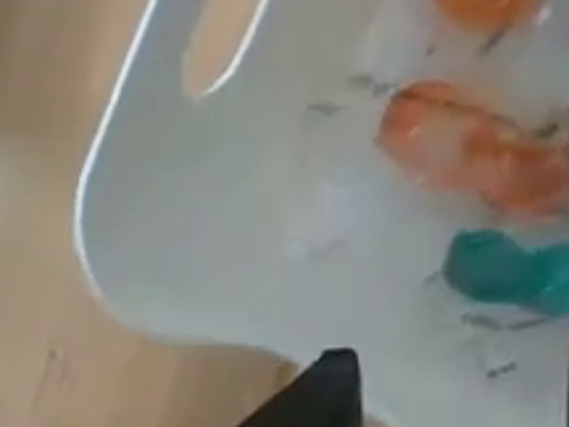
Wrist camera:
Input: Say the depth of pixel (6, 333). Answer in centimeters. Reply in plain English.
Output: The distance from the camera to pixel (6, 333) is 29.5 cm.
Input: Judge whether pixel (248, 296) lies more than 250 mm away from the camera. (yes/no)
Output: no
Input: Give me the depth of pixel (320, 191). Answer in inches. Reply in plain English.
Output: Pixel (320, 191) appears at a camera distance of 8.4 in.
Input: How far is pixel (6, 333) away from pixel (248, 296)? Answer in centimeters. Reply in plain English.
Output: Taking depth into account, pixel (6, 333) and pixel (248, 296) are 13.7 cm apart.
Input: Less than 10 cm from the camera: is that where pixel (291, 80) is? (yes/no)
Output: no
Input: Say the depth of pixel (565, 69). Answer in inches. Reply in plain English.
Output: The distance between the lens and pixel (565, 69) is 7.7 in.
